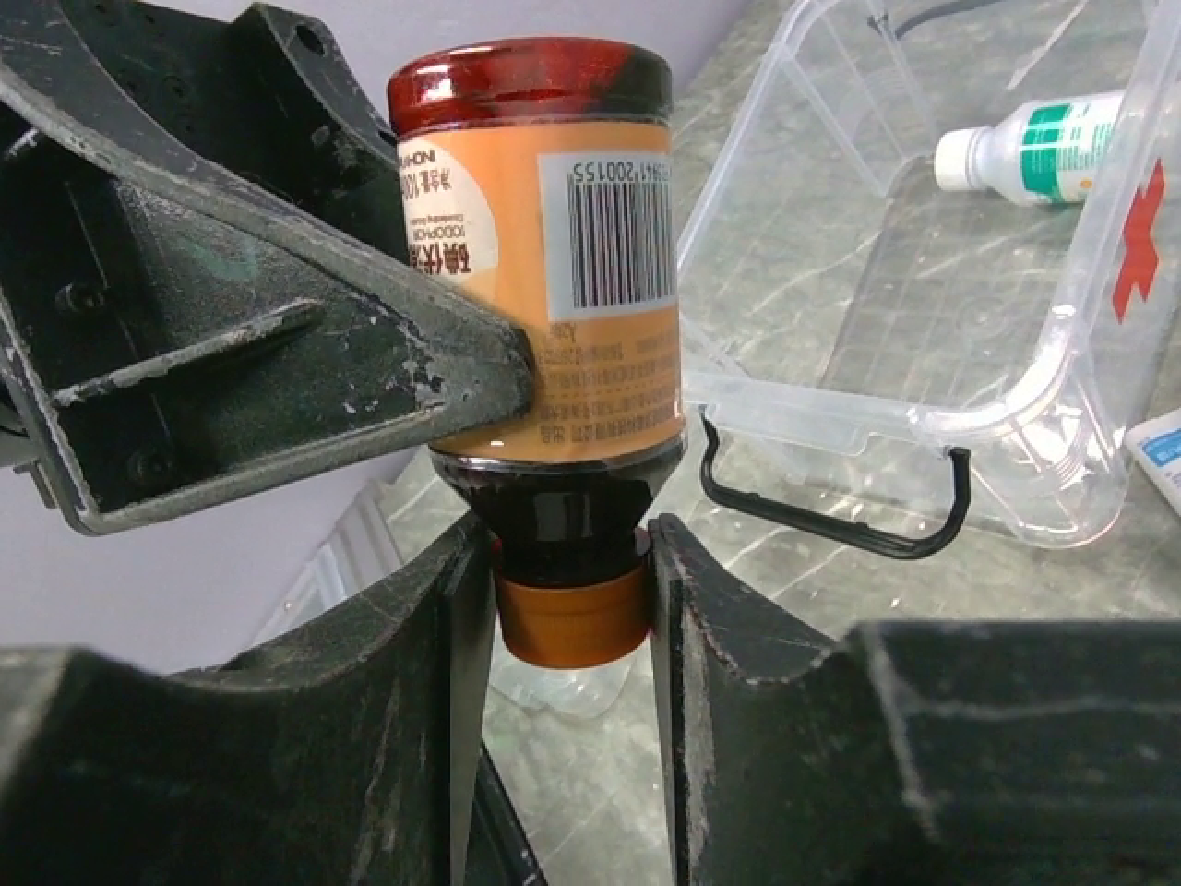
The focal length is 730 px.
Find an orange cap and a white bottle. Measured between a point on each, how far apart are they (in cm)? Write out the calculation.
Orange cap: pixel (572, 624), depth ≈ 12.3 cm
White bottle: pixel (1034, 148), depth ≈ 31.5 cm
Difference in the image plane ≈ 25.0 cm
Depth difference = 31.5 - 12.3 = 19.2 cm
Total distance = √(difference in the image plane² + depth difference²) = √(25.0² + 19.2²) = 31.5 cm
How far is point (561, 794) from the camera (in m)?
0.387
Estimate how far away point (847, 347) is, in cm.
38.8
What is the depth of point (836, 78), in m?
0.356
